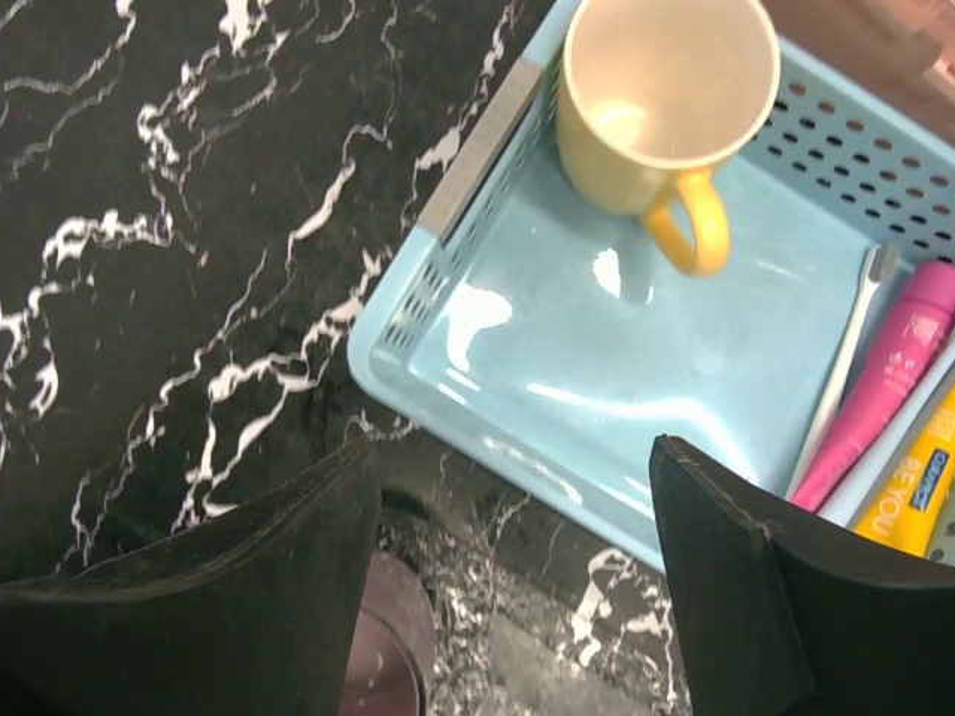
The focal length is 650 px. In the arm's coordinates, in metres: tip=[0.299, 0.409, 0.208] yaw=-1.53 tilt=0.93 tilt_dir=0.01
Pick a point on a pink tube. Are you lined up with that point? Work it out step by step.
Pink tube: at (916, 324)
Going straight down, the gripper lands at: (492, 420)
Offset right in the picture: about 0.210 m
Offset up in the picture: about 0.045 m
Picture right, in the arm's axes = (cos(yaw), sin(yaw)) = (cos(-1.53), sin(-1.53)) = (0.041, -0.999)
Picture up, in the arm's axes = (-sin(yaw), cos(yaw)) = (0.999, 0.041)
Move = offset right * picture right + offset up * picture up = 0.210 * (0.041, -0.999) + 0.045 * (0.999, 0.041) = (0.054, -0.208) m
Target = tip + move = (0.299, 0.409) + (0.054, -0.208) = (0.353, 0.201) m
Distance to move = sqrt(0.054^2 + (-0.208)^2) = 0.215 m
Lined up (within 0.02 m)? 0.215 >= 0.02, so no
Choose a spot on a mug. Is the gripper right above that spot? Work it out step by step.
Mug: at (670, 60)
Going straight down, the gripper lands at: (492, 420)
Offset right in the picture: about 0.080 m
Offset up in the picture: about 0.159 m
Picture right, in the arm's axes = (cos(yaw), sin(yaw)) = (cos(-1.53), sin(-1.53)) = (0.041, -0.999)
Picture up, in the arm's axes = (-sin(yaw), cos(yaw)) = (0.999, 0.041)
Move = offset right * picture right + offset up * picture up = 0.080 * (0.041, -0.999) + 0.159 * (0.999, 0.041) = (0.162, -0.073) m
Target = tip + move = (0.299, 0.409) + (0.162, -0.073) = (0.461, 0.336) m
Distance to move = sqrt(0.162^2 + (-0.073)^2) = 0.178 m
Lined up (within 0.02 m)? 0.178 >= 0.02, so no
